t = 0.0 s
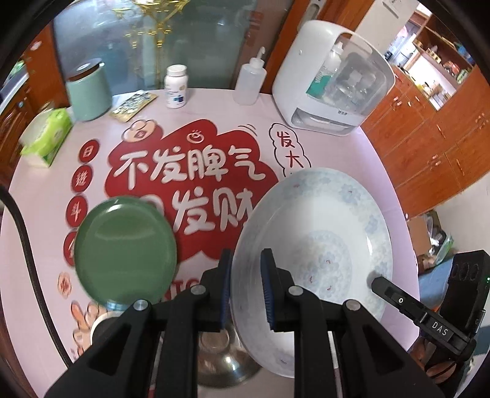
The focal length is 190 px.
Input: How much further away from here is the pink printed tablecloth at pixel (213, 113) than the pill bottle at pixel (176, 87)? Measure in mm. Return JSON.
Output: {"result_mm": 76}
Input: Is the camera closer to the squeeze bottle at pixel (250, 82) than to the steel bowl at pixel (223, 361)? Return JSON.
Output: {"result": false}
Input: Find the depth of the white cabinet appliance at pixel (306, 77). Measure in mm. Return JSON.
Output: {"result_mm": 303}
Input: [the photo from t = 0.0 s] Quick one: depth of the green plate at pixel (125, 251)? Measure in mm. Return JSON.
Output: {"result_mm": 237}
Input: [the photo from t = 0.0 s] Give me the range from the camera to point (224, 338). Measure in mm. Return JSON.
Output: {"result_mm": 229}
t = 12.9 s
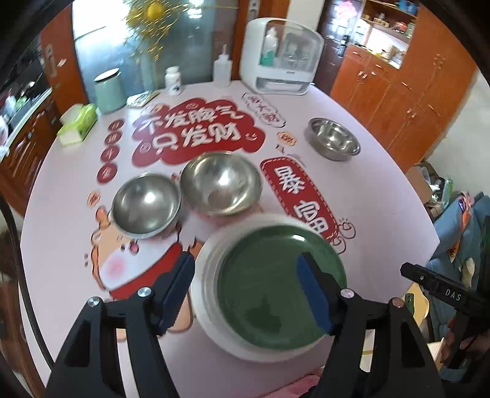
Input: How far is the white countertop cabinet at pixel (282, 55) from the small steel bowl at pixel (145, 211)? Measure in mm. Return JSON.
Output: {"result_mm": 638}
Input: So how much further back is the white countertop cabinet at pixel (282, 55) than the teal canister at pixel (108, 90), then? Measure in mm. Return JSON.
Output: {"result_mm": 86}
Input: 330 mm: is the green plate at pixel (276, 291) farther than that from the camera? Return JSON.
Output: {"result": false}
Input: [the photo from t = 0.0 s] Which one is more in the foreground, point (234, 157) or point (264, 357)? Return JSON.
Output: {"result": "point (264, 357)"}
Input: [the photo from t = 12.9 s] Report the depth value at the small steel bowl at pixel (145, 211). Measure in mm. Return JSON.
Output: {"result_mm": 260}
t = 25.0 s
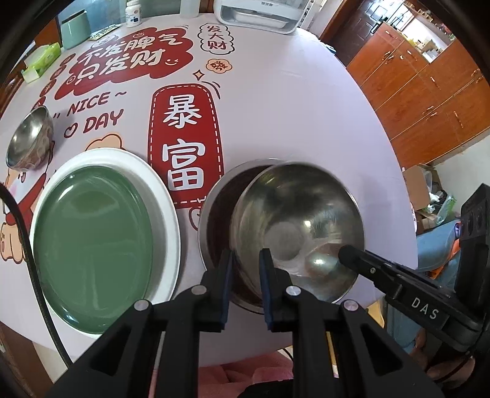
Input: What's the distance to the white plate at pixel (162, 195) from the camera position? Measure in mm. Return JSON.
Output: {"result_mm": 182}
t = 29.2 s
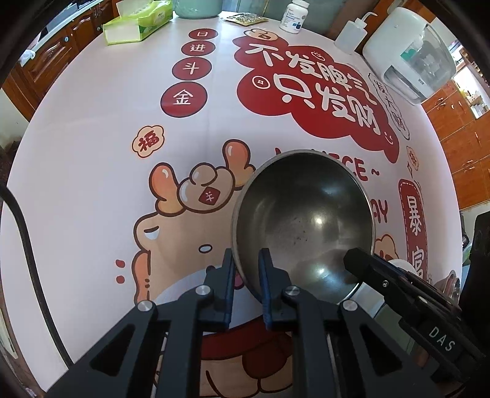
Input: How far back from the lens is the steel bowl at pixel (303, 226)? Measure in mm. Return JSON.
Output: {"result_mm": 139}
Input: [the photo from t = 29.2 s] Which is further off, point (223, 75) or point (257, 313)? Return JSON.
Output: {"result": "point (223, 75)"}
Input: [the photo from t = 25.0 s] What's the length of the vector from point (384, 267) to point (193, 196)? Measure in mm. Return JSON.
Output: {"result_mm": 199}
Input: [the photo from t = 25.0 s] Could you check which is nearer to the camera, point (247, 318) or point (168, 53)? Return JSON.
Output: {"result": "point (247, 318)"}
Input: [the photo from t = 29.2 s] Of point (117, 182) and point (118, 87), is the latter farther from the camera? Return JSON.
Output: {"result": true}
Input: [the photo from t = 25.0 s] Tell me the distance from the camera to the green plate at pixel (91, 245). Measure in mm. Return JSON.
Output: {"result_mm": 158}
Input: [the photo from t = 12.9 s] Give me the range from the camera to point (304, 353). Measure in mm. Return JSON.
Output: {"result_mm": 206}
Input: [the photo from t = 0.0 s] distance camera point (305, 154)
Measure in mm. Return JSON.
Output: {"result_mm": 415}
